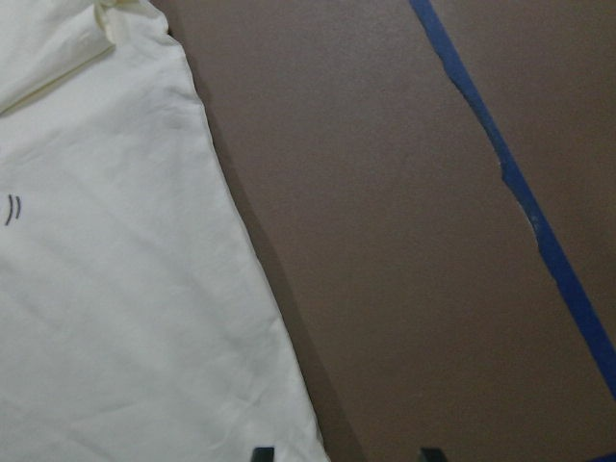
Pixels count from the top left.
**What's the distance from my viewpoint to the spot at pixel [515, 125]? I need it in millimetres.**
The spot at pixel [515, 125] sits about 232 millimetres away.

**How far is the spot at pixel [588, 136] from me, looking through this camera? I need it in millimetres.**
Looks like 222 millimetres.

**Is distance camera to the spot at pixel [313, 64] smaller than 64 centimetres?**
Yes.

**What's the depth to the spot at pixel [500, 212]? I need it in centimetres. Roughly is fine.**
Maybe 23 centimetres.

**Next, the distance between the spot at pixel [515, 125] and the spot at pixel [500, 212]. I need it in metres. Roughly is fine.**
Approximately 0.05 metres.

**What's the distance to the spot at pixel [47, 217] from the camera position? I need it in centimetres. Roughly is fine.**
30 centimetres, roughly.

